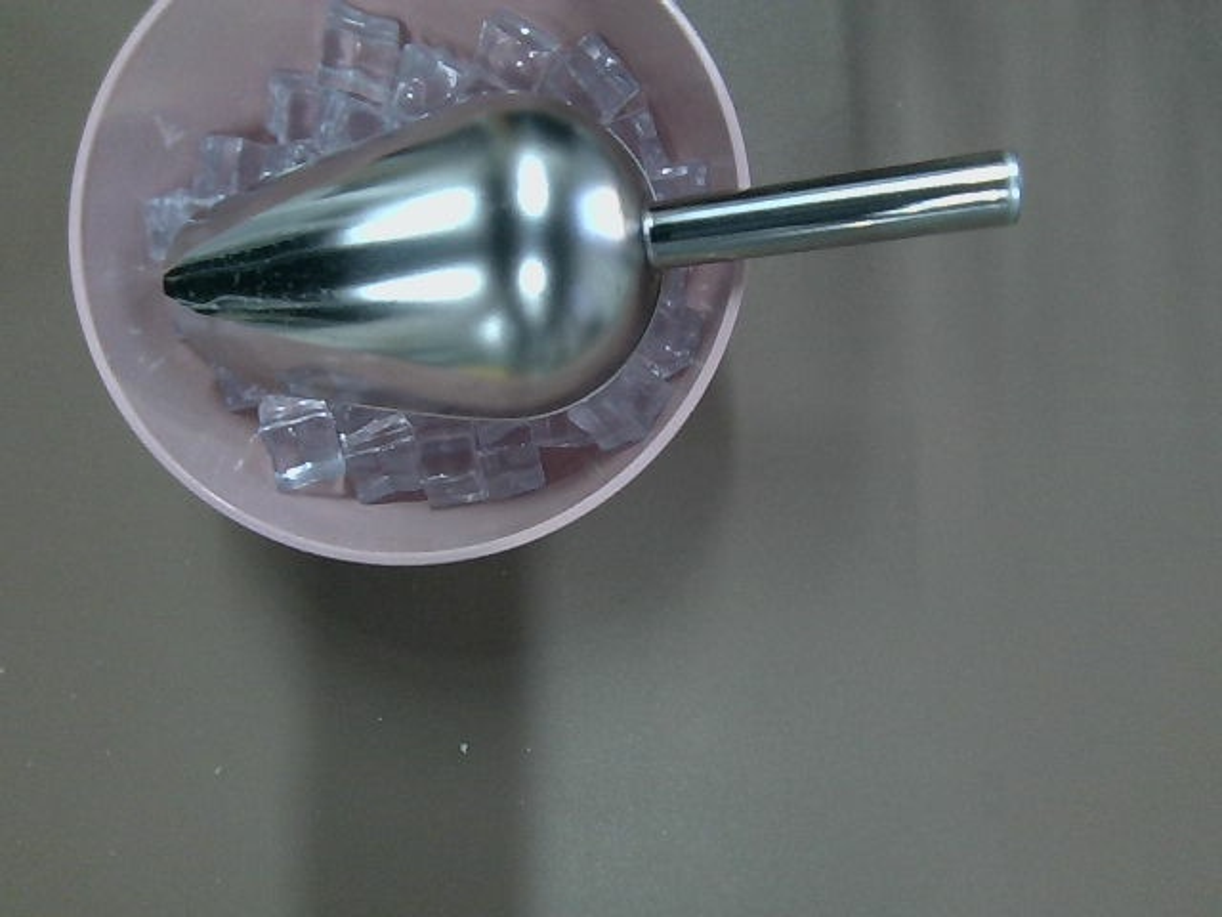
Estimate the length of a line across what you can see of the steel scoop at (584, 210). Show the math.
Actual size ≈ 7.3 cm
Endpoints: (541, 100), (636, 342)
Apparent size = √((636 - 541)² + (342 - 100)²) = 260 px
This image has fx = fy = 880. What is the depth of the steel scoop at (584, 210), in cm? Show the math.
Distance from the camera = focal length × actual size / apparent size = 880 × 7.3 / 260 = 24.7 cm
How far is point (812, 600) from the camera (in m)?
0.346
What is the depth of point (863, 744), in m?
0.344
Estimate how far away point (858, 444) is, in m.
0.347
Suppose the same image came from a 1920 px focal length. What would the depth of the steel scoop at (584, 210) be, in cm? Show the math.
Distance from the camera = focal length × actual size / apparent size = 1920 × 7.3 / 260 = 53.9 cm
